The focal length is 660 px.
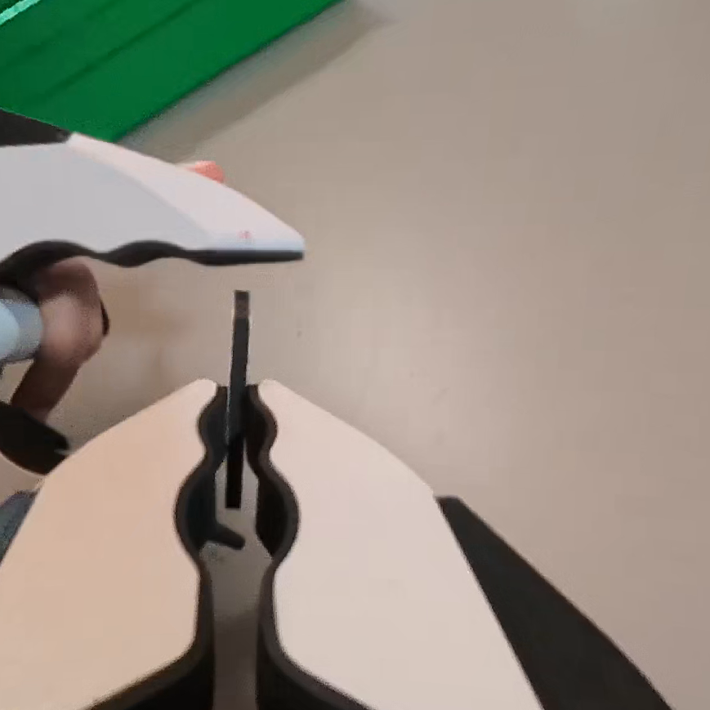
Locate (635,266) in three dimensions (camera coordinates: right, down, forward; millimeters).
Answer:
(96, -28, 264)

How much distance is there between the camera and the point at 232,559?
21.5 centimetres

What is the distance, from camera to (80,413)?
11.35 inches

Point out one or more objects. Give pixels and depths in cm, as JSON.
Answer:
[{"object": "table", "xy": [644, 235], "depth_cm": 27.4}]

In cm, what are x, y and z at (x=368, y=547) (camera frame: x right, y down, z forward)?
(0.1, 2.6, 8.7)

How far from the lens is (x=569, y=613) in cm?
8.1

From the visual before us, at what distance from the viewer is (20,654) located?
63mm

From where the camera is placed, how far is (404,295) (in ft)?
0.938

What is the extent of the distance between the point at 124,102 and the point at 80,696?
47.8 centimetres

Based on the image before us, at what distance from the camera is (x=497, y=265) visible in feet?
0.933

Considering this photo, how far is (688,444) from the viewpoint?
210 millimetres

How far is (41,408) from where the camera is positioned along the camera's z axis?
0.216 m
